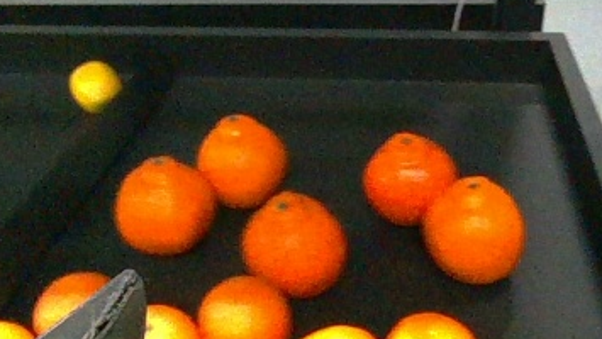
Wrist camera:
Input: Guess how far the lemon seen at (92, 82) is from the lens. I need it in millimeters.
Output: Approximately 900 millimeters.
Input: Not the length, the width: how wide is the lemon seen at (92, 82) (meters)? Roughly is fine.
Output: Approximately 0.07 meters.
